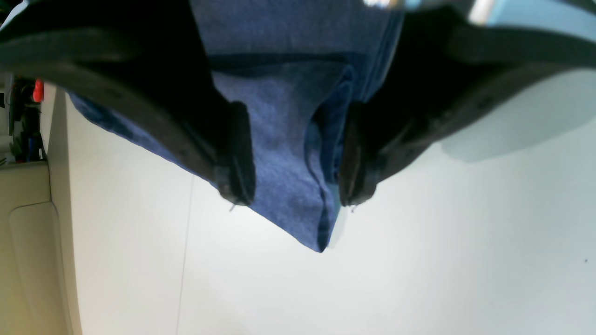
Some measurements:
the surface at (x=520, y=305) range from camera (m) ... 0.13
camera-to-surface at (x=449, y=191) distance (m) ... 0.14
real distance the surface at (x=74, y=134) to the surface at (x=213, y=193) (m) ... 0.41
